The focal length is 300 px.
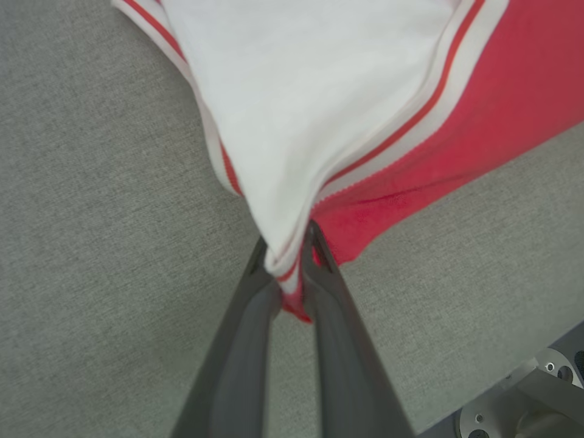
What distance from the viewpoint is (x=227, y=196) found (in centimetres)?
14.2

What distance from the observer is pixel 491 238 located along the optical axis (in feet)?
0.538

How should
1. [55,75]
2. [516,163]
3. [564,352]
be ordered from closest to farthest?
[55,75] < [516,163] < [564,352]

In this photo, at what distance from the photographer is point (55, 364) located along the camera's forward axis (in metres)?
0.135

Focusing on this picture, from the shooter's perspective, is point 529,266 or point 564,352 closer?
point 529,266

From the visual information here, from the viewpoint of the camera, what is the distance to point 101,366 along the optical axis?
0.138 m

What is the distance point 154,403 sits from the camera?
0.466ft

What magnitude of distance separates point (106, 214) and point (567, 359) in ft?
1.794

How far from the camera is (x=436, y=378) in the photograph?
0.167 m

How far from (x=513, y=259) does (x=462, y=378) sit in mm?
73

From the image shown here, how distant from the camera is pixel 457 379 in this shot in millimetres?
171

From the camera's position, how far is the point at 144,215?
138mm

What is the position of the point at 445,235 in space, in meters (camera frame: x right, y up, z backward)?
(0.081, -0.008, -0.159)

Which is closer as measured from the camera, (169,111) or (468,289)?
(169,111)

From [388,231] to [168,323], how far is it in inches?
4.64

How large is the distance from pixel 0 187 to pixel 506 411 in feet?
1.712

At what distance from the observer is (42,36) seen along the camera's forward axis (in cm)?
13.4

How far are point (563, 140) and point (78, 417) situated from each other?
0.295 metres

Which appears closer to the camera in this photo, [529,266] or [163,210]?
[163,210]

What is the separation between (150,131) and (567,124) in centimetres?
22.3

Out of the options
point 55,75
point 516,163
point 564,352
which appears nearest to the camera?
point 55,75

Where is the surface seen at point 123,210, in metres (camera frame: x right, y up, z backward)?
(-0.080, 0.004, -0.137)

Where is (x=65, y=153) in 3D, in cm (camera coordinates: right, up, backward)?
(-10.8, 3.1, -13.4)
